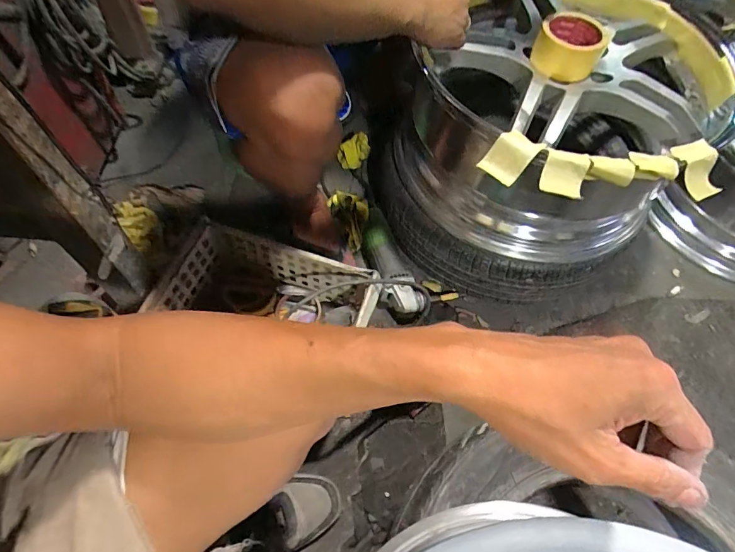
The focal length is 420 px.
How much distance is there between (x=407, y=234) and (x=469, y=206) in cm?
13.5

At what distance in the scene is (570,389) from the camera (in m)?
0.205

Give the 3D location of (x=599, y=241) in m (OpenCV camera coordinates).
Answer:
(0.385, -0.057, 0.691)

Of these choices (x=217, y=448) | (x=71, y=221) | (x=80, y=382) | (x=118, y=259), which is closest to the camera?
(x=80, y=382)

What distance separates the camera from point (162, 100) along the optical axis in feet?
3.871

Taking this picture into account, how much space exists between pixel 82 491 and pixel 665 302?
3.165ft

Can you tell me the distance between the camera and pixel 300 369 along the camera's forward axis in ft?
0.769

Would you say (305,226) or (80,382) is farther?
(305,226)

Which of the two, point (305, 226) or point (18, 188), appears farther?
point (305, 226)

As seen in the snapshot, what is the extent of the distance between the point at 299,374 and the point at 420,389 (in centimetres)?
6.8

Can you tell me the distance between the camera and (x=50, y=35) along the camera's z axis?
2.570 ft

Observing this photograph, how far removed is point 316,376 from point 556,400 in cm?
12.4

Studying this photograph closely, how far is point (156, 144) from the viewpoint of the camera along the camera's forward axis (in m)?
1.079

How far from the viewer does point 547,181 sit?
49.4 cm

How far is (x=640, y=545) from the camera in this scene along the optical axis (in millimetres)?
295

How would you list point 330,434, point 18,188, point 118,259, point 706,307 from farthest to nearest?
point 706,307 > point 330,434 > point 118,259 > point 18,188

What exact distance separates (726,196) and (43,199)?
1.161 meters

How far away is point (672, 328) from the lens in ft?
2.637

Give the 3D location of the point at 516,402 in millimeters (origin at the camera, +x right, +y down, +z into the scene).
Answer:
(72, 62, 202)

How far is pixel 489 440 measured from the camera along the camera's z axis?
0.541 metres

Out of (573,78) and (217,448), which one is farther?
(573,78)

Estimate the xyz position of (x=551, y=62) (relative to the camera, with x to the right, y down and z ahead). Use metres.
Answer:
(0.264, -0.307, 0.599)

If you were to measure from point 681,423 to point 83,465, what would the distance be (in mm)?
382
